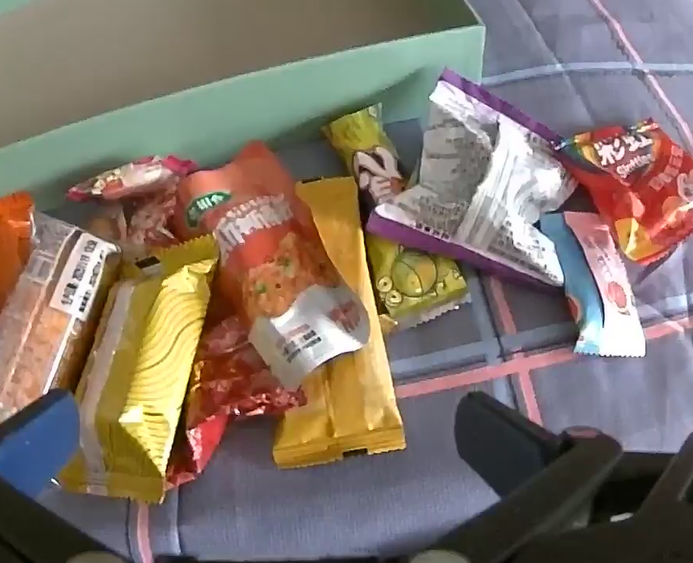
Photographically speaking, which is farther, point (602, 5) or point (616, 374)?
point (602, 5)

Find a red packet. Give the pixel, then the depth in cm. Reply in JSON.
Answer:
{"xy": [235, 396], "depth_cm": 22.4}

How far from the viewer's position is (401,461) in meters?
0.230

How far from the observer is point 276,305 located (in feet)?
0.760

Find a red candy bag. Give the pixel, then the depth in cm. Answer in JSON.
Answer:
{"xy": [645, 184], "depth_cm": 26.6}

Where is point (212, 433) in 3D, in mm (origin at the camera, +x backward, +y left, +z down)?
(-231, 54, 63)

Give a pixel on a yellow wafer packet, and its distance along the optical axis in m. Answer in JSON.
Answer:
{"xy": [149, 364], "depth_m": 0.221}

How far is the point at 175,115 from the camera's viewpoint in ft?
0.911

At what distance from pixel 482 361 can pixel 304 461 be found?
8.7cm

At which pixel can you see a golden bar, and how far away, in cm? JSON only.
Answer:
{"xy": [351, 407], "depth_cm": 22.9}

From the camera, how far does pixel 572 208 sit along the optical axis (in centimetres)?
28.6

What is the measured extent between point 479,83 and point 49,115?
0.283 m

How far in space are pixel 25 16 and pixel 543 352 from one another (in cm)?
47.0

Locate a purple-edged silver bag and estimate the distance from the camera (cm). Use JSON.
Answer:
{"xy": [479, 184], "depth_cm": 25.0}

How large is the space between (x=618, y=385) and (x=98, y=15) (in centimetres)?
43.9

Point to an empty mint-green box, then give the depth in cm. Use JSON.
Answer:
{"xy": [164, 113], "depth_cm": 27.4}

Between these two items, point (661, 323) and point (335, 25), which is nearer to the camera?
point (661, 323)

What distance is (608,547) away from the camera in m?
0.058

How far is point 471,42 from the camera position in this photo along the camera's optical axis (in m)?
0.284

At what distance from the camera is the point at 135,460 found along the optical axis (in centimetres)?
21.1

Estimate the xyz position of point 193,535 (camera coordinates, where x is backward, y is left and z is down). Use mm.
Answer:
(-217, 59, 105)

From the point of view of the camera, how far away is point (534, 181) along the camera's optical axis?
259mm

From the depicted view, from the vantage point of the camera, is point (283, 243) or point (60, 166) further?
point (60, 166)
